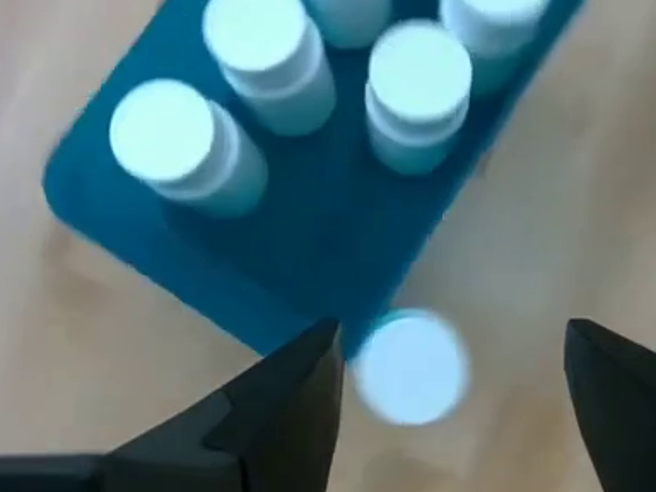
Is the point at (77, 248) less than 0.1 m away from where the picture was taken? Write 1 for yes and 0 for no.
0
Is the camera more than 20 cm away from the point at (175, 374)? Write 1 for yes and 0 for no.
1
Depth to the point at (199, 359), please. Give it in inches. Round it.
10 in.
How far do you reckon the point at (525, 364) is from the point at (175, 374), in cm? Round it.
16 cm.
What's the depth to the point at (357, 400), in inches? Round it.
10 in.
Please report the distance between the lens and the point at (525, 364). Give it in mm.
241 mm.
